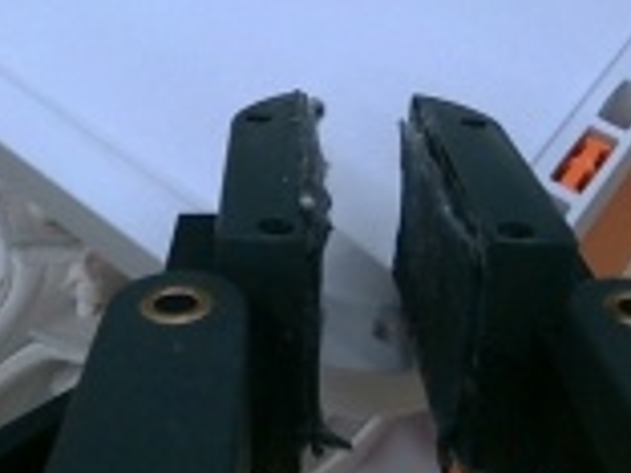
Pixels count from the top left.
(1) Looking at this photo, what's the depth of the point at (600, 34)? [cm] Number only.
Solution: 13.4
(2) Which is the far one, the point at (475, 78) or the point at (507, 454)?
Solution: point at (475, 78)
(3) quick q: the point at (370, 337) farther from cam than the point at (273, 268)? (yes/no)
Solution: yes
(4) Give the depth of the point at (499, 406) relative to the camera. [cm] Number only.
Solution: 7.9
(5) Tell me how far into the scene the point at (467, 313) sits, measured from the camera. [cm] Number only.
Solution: 7.7
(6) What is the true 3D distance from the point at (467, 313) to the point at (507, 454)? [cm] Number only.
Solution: 1.4
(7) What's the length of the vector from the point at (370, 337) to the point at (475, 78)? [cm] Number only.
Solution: 4.9
